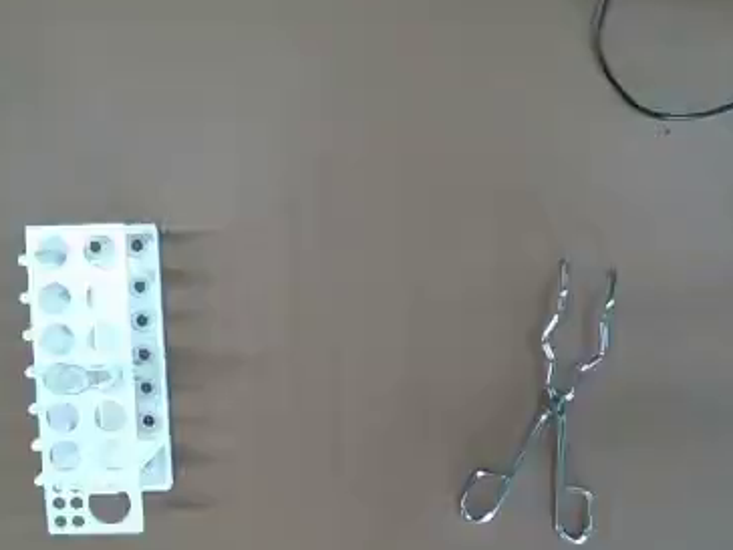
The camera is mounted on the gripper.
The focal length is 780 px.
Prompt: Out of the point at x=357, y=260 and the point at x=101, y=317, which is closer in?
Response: the point at x=101, y=317

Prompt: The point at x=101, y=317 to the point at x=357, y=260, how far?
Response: around 203 millimeters

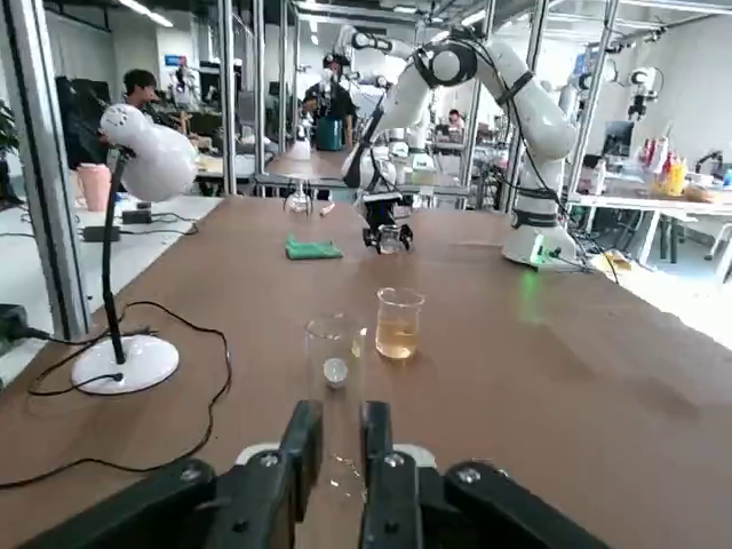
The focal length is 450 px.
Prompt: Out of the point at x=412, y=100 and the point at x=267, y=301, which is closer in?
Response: the point at x=267, y=301

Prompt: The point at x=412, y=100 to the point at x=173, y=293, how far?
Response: around 762 millimeters

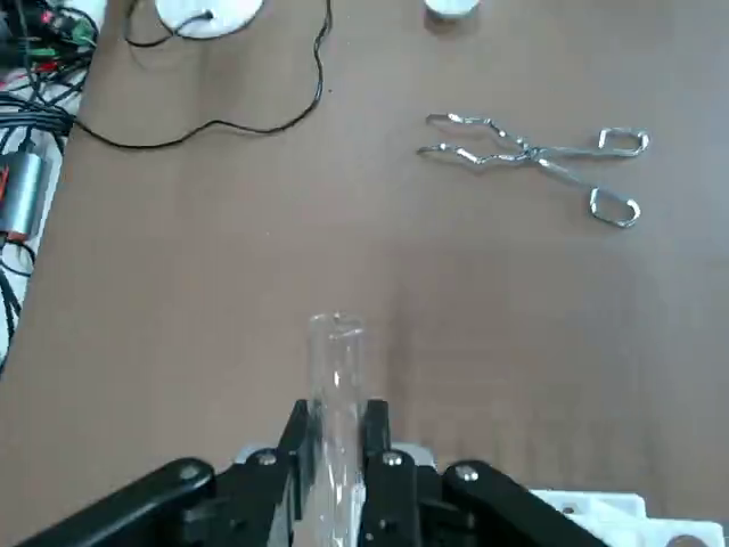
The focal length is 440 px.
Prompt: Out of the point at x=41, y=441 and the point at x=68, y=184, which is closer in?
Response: the point at x=41, y=441

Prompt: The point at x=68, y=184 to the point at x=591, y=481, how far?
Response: around 601 millimeters

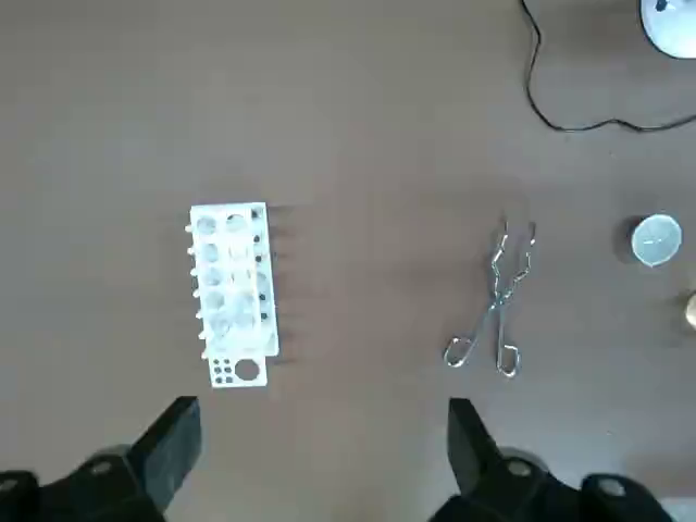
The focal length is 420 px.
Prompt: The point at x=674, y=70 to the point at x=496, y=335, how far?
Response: around 414 millimeters

